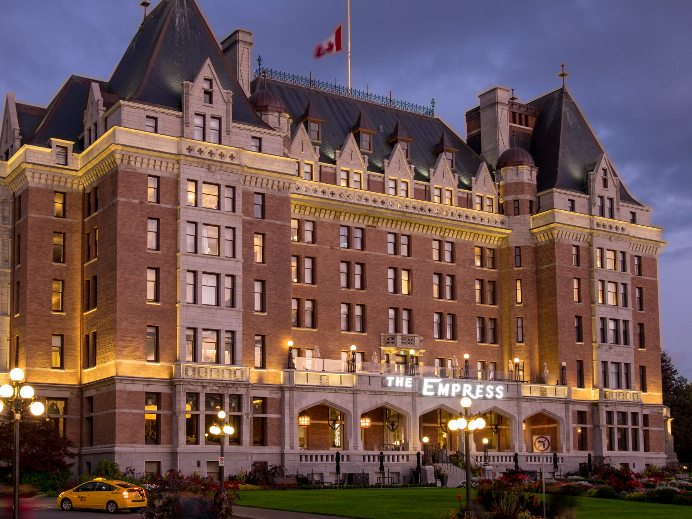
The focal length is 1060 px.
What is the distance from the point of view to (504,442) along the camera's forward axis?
7813 centimetres

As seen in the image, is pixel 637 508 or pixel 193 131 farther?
pixel 193 131

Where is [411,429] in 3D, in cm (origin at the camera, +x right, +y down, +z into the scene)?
(434, 1118, 6976)

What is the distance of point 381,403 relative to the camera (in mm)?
68927

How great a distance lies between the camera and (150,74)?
216 feet

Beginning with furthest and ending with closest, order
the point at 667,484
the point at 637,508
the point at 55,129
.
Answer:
1. the point at 55,129
2. the point at 667,484
3. the point at 637,508

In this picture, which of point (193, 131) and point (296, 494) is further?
point (193, 131)

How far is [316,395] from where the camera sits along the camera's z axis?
66.6 m

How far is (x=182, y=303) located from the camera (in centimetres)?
6249

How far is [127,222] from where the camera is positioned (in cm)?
6172

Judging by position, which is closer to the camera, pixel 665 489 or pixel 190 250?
pixel 665 489

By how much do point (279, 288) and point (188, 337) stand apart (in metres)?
7.61

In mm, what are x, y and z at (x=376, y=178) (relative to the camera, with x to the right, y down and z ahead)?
(2230, -5930, 77975)

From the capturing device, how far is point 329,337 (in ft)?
240

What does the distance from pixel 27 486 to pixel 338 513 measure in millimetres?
11879

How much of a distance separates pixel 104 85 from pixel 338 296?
73.0ft

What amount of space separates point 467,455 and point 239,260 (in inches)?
1256

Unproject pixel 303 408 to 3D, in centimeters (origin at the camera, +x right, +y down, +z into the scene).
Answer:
(-268, 950, 6710)

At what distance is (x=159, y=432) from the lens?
6098cm

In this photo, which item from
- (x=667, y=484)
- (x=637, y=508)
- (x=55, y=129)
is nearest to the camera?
(x=637, y=508)

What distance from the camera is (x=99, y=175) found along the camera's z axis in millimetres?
64611

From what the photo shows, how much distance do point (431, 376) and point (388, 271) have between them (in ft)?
29.6

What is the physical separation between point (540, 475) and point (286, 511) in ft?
102
